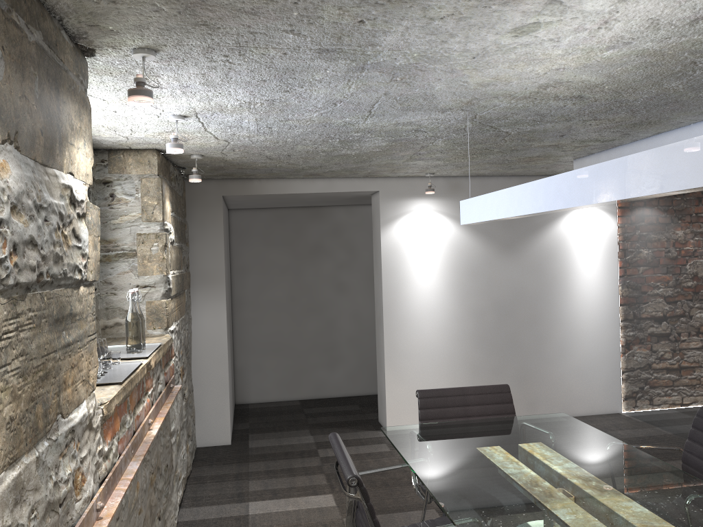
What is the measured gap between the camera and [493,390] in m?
2.99

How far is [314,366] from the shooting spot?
21.0 ft

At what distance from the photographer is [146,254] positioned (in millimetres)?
3511

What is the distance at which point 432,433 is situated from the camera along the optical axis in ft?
8.77

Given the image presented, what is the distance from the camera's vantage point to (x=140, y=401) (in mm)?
2565

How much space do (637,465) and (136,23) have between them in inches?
86.5

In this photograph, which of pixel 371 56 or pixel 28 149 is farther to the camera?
pixel 371 56

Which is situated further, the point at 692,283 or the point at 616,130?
the point at 692,283

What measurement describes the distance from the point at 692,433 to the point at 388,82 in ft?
6.14

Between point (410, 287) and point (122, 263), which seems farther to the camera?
point (410, 287)

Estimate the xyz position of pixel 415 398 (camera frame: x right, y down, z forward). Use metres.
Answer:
(0.54, 1.15, 5.18)

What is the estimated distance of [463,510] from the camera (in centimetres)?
186

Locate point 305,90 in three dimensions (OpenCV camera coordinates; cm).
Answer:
(-18, -67, 238)

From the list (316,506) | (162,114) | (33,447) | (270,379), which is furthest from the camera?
(270,379)

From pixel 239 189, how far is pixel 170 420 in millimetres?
2093

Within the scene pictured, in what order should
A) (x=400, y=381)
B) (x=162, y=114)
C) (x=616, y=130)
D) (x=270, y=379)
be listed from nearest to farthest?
(x=162, y=114) → (x=616, y=130) → (x=400, y=381) → (x=270, y=379)

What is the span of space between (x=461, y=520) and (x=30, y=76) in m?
1.64

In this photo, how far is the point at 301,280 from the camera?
6374mm

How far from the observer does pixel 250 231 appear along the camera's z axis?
6.28 metres

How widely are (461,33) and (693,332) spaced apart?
376 centimetres

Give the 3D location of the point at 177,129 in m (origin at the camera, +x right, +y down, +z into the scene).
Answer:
(-0.78, -0.60, 2.73)

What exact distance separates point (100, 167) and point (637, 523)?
310 cm

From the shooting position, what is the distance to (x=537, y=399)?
5.36 m
